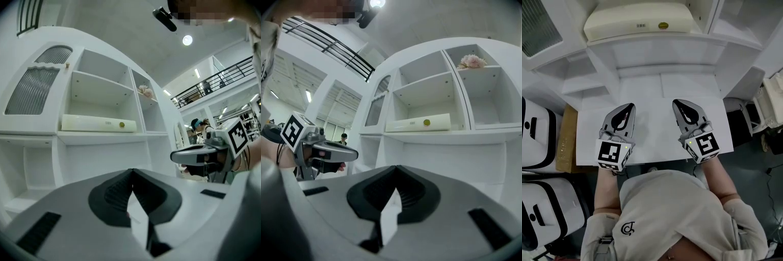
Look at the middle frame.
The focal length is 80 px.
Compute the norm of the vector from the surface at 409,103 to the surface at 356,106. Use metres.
2.583m
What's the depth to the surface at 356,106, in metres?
2.650m
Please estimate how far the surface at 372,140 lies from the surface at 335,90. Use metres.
2.410m
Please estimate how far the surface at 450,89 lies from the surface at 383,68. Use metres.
1.903m
